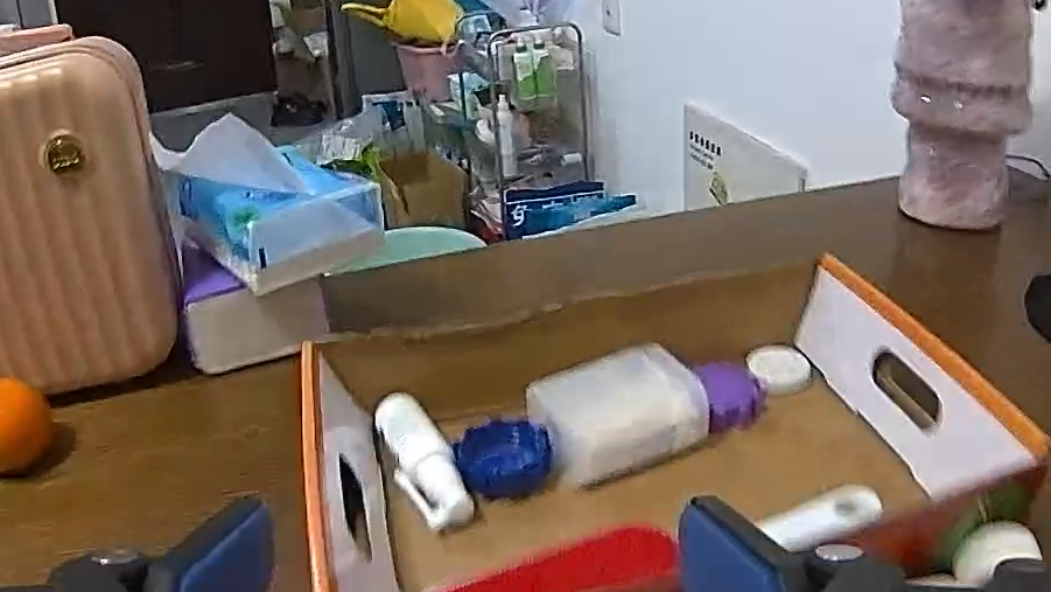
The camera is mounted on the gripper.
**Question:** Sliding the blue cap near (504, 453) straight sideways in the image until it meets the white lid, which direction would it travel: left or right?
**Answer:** Right

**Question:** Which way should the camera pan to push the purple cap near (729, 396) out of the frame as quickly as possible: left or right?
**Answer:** Left

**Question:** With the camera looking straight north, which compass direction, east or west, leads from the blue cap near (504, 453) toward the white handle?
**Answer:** East

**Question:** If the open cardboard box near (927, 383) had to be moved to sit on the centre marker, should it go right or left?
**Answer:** Left

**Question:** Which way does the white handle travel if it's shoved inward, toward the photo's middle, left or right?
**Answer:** Left

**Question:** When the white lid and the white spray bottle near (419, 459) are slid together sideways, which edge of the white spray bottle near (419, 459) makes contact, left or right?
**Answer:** Right

